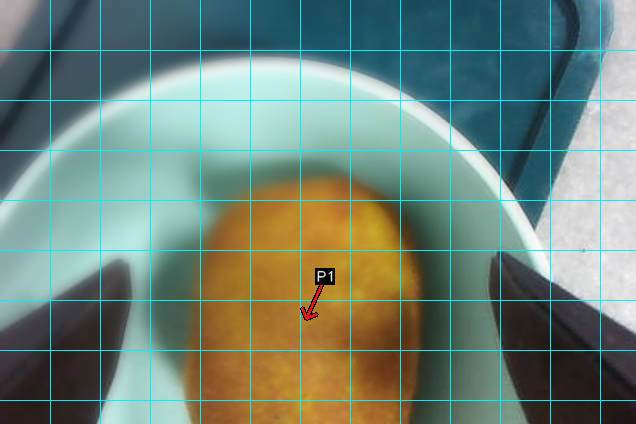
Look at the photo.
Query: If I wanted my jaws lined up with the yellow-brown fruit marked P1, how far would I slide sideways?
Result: 0.1 in left.
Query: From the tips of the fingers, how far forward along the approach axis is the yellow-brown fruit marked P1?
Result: About 0.5 in.
